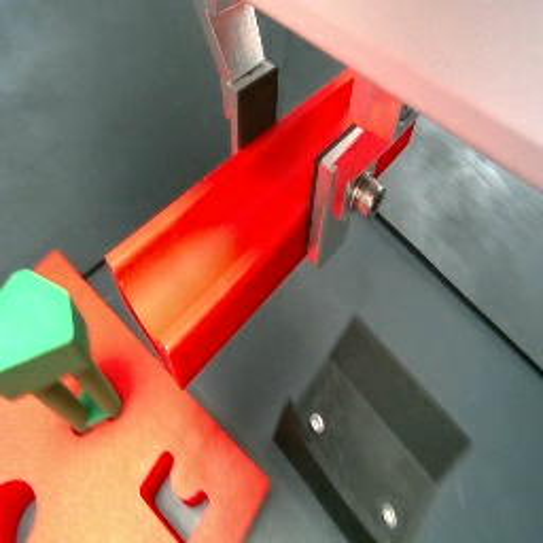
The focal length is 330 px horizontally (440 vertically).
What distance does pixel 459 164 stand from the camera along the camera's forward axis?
0.351 meters

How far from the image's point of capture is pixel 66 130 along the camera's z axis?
30.1 cm

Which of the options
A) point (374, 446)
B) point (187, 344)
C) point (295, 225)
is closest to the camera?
point (187, 344)

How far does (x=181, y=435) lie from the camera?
0.231 metres

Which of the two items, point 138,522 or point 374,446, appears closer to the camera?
point 138,522

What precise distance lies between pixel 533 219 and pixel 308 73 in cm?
27.5

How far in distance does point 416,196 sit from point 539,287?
134 millimetres

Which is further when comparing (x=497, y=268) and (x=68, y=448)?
(x=497, y=268)

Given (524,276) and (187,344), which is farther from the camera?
(524,276)

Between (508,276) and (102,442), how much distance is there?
0.385 m

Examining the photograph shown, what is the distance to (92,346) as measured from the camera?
0.251 metres

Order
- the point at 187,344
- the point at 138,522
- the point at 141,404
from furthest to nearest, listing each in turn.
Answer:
the point at 141,404 > the point at 138,522 > the point at 187,344

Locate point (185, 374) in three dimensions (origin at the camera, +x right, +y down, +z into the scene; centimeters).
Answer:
(-2.8, 2.7, 11.7)

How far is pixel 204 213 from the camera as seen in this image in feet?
0.421

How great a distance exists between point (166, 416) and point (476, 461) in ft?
0.881

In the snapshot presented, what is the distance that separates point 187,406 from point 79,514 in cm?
8.1

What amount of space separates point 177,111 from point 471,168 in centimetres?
31.7

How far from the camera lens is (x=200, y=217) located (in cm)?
12.8

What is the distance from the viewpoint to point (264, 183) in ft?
0.464

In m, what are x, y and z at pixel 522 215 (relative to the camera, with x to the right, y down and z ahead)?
(0.258, -0.044, 0.329)

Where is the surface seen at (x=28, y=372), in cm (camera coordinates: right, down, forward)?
(-10.8, 3.4, 15.0)

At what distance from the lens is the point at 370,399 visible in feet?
0.971

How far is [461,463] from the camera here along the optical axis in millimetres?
290
